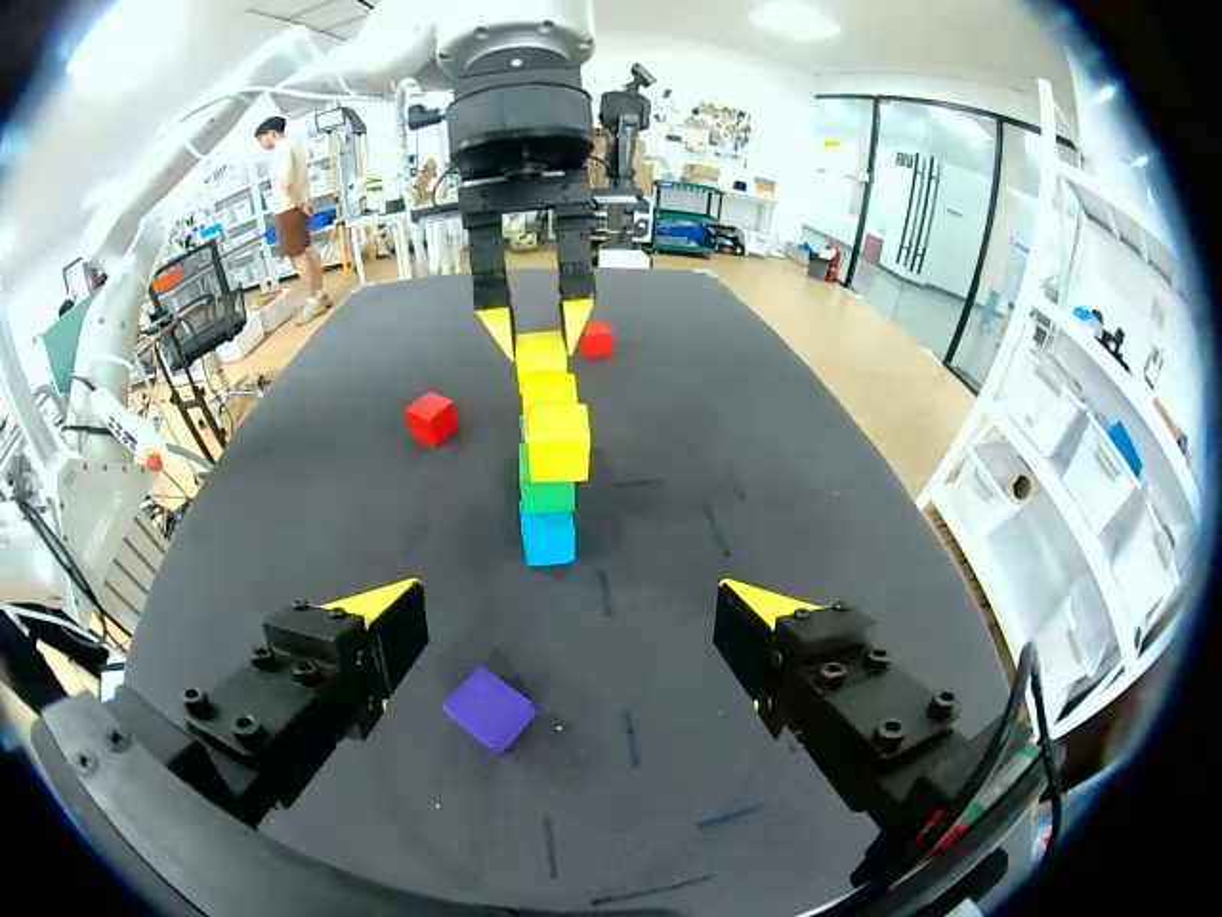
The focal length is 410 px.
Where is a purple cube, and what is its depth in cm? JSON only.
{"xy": [485, 705], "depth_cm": 14.8}
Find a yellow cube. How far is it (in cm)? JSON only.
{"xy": [558, 428], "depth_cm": 20.1}
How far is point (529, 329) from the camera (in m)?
0.49
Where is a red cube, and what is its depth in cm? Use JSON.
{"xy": [430, 415], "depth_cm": 30.5}
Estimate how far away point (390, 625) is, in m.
0.08
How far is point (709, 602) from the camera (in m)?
0.22
